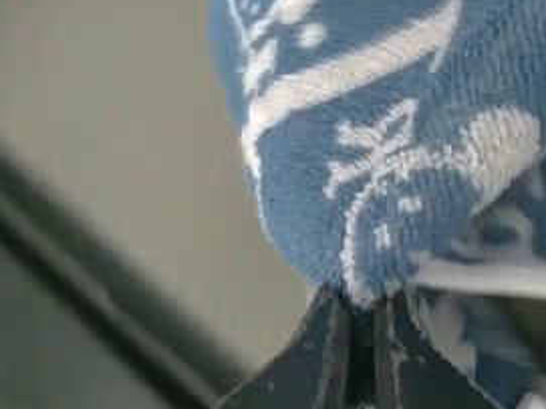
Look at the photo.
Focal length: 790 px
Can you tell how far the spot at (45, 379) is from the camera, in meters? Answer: approximately 0.353 meters
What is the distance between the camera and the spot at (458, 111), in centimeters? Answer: approximately 13.1 centimeters
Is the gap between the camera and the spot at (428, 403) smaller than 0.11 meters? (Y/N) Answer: Y
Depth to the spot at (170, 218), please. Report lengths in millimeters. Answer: approximately 292 millimeters
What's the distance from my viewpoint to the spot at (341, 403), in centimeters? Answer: approximately 9.2 centimeters
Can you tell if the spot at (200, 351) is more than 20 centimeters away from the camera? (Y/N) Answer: Y
